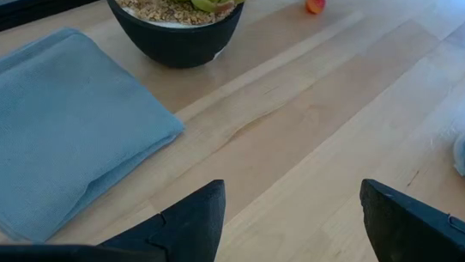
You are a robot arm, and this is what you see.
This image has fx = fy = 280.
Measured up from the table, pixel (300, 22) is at 0.0 centimetres.
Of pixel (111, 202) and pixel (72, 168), pixel (72, 168) is higher.
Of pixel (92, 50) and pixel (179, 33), pixel (92, 50) is lower.
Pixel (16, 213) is 1.9 centimetres above the table.
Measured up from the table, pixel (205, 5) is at 7.3 centimetres.
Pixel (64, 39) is 2.2 centimetres above the table.
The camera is 20.5 centimetres above the table.
